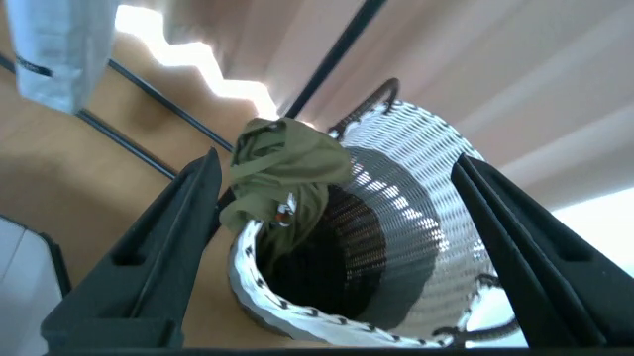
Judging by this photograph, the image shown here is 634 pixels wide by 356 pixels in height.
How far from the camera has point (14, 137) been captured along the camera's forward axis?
0.623 meters

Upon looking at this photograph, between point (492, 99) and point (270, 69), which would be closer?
point (492, 99)

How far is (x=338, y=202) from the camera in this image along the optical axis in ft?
2.806

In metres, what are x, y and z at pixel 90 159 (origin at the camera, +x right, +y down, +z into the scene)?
(-0.476, -0.040, 0.676)

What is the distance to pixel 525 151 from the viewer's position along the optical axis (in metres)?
0.647

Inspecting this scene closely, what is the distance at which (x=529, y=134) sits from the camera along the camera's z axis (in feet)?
2.049

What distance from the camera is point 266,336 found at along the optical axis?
2.380 feet

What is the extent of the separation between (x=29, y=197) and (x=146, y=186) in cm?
20.1

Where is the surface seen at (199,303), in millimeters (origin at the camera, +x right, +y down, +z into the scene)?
(-246, 266, 682)

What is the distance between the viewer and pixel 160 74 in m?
0.828

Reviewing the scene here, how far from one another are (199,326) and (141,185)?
0.330 meters

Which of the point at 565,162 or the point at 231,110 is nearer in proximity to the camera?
the point at 565,162

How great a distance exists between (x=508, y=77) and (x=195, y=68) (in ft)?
2.484

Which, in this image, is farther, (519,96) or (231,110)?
(231,110)

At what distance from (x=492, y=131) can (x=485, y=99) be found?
0.068 metres

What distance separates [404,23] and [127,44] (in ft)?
2.236

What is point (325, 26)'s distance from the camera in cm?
78.6

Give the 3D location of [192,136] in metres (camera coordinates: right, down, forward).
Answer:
(-0.307, -0.104, 0.806)

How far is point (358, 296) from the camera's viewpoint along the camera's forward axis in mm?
816

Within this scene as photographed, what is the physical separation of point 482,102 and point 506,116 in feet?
0.176

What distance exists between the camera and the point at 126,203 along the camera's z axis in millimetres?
683
